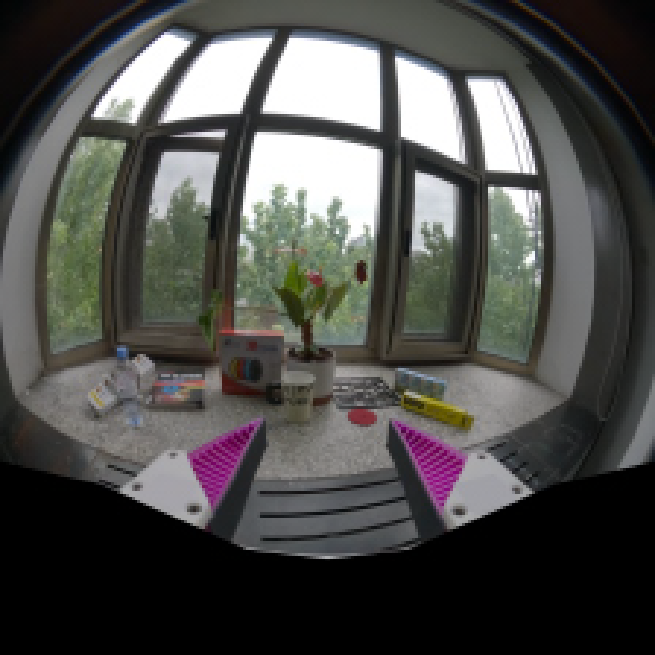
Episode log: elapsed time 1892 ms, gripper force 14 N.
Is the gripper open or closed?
Open
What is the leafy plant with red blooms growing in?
A white pot
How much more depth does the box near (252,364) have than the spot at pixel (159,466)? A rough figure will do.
719 millimetres
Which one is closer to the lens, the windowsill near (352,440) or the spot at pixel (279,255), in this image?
the windowsill near (352,440)
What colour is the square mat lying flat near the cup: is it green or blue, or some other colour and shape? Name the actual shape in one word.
Round
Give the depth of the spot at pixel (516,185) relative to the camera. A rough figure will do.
976 millimetres
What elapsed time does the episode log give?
The elapsed time given is 1892 ms.
